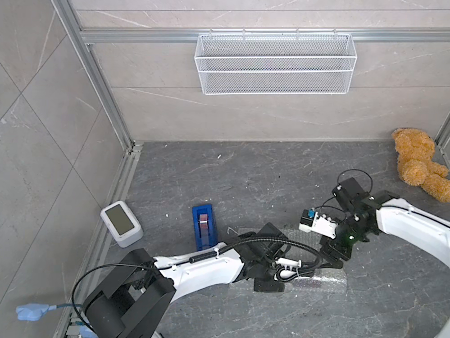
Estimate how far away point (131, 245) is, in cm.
96.2
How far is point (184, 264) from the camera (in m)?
0.512
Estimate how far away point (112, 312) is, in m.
0.456
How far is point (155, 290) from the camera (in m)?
0.451
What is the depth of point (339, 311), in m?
0.849
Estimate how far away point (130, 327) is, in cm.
43.5
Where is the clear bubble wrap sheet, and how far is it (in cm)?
(329, 280), 84.2 cm
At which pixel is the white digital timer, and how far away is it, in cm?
(122, 224), 96.4 cm
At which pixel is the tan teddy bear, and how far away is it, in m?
(411, 161), 0.969 m
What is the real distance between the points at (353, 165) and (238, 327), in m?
0.655
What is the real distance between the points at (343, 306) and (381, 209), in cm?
35.3
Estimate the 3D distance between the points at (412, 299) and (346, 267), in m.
0.186
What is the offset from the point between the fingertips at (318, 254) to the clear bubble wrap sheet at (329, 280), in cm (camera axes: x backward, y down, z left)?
3.3, 5.6, -2.3
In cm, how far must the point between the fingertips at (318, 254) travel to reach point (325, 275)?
5.7
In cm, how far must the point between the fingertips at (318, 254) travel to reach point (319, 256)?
7.8
